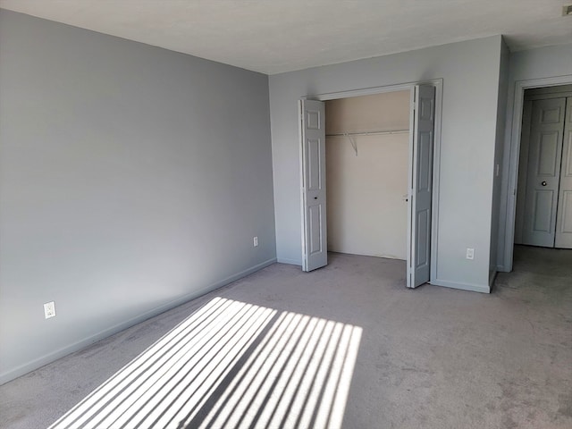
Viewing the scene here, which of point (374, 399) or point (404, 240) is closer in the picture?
point (374, 399)

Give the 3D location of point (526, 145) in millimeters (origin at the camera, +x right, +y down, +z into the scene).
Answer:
(3467, -997, 5234)

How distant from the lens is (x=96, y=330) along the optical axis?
118 inches

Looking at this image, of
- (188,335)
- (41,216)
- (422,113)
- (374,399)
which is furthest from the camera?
(422,113)

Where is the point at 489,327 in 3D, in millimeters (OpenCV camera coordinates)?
(1689, 939, 3020)

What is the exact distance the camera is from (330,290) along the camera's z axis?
3.99 metres

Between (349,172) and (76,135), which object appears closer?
(76,135)

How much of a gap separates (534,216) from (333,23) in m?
4.42

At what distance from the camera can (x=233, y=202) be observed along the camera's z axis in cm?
428

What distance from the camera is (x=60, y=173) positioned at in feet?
8.82

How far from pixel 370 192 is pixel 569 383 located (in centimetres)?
321

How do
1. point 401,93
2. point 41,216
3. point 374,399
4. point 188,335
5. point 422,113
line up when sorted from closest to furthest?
point 374,399
point 41,216
point 188,335
point 422,113
point 401,93

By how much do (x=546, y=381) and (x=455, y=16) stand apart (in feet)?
8.76

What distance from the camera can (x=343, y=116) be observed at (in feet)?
16.9

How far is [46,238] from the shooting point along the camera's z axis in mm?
2635

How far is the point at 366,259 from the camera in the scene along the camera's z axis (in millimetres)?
5086

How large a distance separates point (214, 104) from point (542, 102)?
4.48 metres

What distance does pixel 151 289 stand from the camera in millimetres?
3402

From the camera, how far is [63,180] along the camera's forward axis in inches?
107

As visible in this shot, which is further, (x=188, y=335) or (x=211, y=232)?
(x=211, y=232)

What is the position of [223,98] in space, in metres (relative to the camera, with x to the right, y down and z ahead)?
(-0.69, -1.29, 4.05)

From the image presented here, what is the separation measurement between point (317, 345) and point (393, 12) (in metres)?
2.57

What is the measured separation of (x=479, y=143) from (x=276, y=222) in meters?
2.60
